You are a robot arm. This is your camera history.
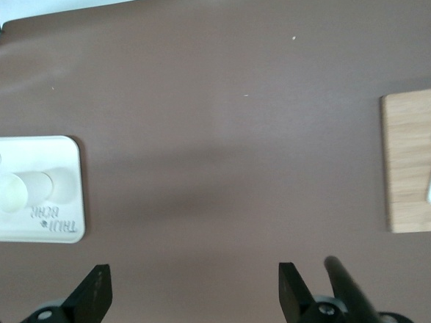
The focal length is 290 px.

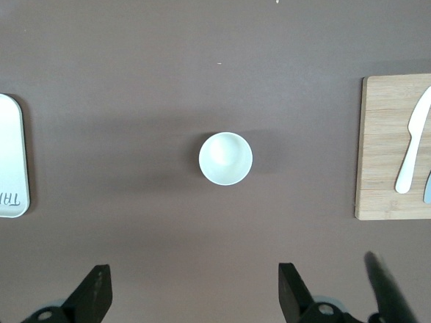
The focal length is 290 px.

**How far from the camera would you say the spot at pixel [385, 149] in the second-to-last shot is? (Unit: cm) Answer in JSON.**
{"result_cm": 48.8}

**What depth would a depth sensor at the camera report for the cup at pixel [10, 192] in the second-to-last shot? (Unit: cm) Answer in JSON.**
{"result_cm": 50.9}

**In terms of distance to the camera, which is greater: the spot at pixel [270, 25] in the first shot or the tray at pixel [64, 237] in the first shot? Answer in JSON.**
{"result": "tray at pixel [64, 237] in the first shot"}

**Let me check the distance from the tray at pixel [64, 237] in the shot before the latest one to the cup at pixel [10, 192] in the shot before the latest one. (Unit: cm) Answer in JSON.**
{"result_cm": 14.0}

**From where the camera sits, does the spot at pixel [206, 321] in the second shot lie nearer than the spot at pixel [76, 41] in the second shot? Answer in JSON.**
{"result": false}

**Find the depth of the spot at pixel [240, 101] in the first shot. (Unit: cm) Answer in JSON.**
{"result_cm": 51.7}

